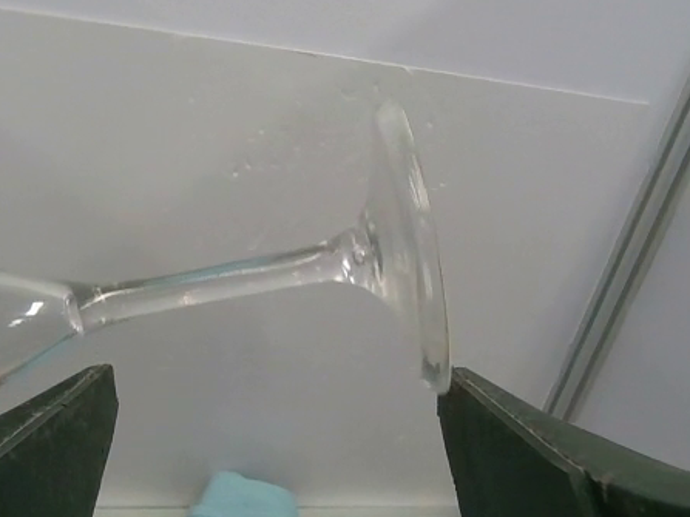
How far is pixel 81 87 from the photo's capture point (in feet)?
1.792

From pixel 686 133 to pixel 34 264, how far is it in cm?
69.4

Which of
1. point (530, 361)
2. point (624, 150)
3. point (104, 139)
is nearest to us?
point (104, 139)

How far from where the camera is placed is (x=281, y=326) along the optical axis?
702mm

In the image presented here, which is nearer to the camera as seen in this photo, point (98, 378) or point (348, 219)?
point (98, 378)

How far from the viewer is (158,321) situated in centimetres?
66.5

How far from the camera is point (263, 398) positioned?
2.433ft

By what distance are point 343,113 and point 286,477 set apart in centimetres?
49.0

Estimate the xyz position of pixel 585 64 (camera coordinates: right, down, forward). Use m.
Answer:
(0.239, -0.193, 0.647)

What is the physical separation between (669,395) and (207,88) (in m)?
0.577

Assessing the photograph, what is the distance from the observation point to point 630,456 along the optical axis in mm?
92

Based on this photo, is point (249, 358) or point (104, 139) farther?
point (249, 358)

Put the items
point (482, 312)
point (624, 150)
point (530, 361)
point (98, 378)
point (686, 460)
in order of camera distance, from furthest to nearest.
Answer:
point (530, 361), point (482, 312), point (624, 150), point (686, 460), point (98, 378)

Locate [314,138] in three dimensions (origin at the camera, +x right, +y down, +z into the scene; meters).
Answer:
(-0.032, -0.119, 0.618)

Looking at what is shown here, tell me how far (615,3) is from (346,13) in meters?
0.263

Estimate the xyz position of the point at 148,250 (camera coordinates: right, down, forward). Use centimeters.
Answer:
(-20.8, -0.8, 62.7)

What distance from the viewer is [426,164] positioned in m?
0.656

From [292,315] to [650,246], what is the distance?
41.2 centimetres

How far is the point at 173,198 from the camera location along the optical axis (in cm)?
61.0

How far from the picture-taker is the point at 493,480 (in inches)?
4.41

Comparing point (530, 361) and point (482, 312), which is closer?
point (482, 312)

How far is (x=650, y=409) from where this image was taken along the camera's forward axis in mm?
696

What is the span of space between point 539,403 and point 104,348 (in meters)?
0.575
